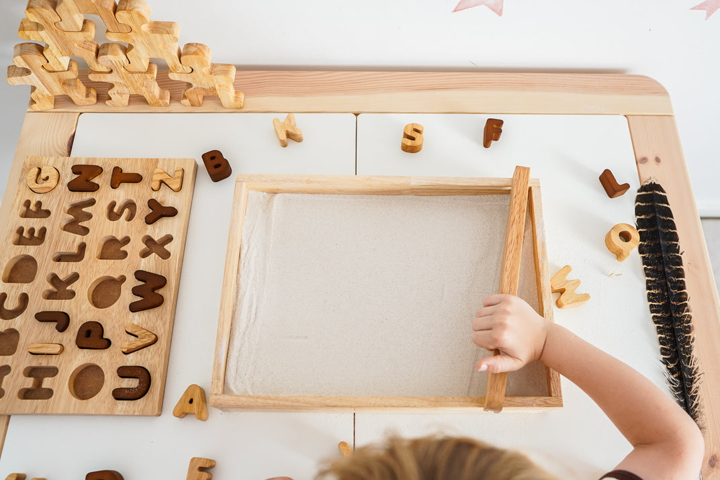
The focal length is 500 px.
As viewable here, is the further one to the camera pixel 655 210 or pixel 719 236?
pixel 719 236

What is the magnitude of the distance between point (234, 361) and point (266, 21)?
1.80 ft

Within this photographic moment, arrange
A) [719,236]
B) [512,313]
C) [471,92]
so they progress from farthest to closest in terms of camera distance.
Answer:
1. [719,236]
2. [471,92]
3. [512,313]

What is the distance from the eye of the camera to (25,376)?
0.69 m

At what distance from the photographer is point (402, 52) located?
881 mm

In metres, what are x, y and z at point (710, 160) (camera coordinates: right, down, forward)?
(0.88, -0.20, 1.20)

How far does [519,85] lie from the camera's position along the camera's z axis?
0.86 metres

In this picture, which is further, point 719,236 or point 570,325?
point 719,236

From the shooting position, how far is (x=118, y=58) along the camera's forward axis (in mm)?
750

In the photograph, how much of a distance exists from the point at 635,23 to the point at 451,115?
0.34m

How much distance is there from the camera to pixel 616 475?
0.54 metres

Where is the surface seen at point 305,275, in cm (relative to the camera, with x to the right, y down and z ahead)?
(-8, 5, 71)

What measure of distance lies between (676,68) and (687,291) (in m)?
0.45

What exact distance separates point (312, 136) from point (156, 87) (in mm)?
261

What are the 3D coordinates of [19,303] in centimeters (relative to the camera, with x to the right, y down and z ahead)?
(-48, 9, 72)

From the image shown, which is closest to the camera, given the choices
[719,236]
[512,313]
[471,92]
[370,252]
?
[512,313]

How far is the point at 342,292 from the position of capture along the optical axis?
0.70 metres

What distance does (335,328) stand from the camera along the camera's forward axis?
679 millimetres

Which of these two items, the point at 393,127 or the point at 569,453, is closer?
the point at 569,453

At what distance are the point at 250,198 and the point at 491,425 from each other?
0.46 meters

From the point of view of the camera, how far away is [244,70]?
2.95 ft

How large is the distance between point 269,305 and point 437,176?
12.5 inches

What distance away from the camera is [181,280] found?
0.74 meters
